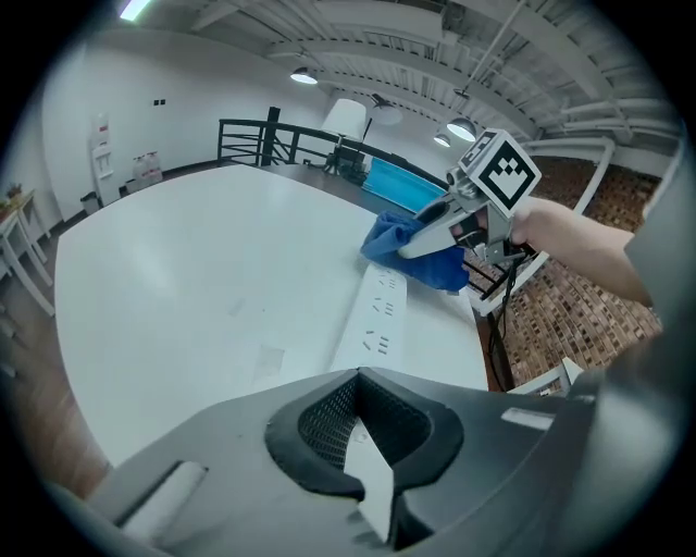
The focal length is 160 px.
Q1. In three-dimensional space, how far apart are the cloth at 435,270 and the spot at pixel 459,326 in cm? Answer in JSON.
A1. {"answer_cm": 10.6}

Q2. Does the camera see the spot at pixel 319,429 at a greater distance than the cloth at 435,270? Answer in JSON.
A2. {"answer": false}

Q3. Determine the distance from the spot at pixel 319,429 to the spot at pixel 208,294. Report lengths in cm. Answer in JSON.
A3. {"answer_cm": 15.7}

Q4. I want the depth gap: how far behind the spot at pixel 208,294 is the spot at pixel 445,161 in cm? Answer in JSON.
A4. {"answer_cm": 313.1}

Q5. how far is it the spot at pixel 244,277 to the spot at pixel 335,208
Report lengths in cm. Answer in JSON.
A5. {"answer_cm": 29.3}

